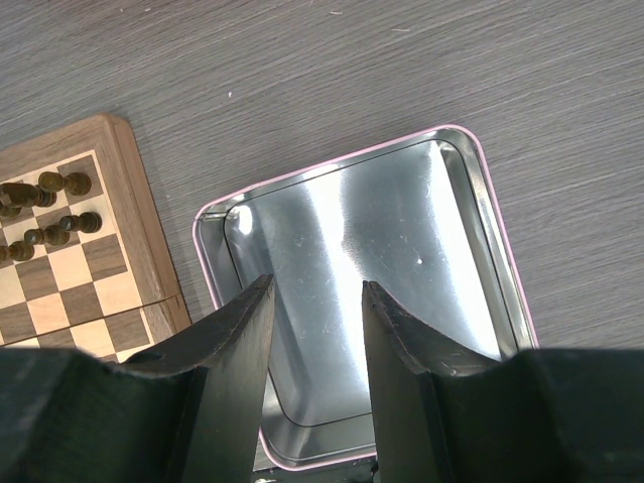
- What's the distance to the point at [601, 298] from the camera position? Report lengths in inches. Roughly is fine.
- Maybe 11 inches.
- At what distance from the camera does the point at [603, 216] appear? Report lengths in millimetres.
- That's 264 millimetres.
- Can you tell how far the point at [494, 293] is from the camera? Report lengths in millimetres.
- Close to 277 millimetres.
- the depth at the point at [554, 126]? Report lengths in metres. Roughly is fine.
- Estimated at 0.26 metres.
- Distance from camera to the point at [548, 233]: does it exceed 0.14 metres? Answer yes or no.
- Yes.
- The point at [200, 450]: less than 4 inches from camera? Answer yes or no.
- Yes.
